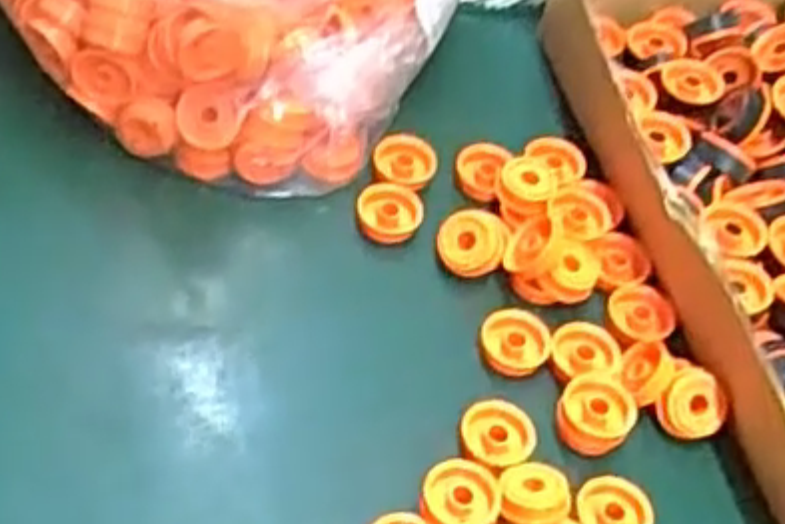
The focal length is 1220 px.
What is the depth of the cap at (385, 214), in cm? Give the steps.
Edge pixels: (355, 214), (424, 214)
Real size ~ 2.8 cm
Size in the image = 424 - 355 = 69 px
Depth = focal length * real size / size in the image = 1220 * 2.8 / 69 = 49.5 cm
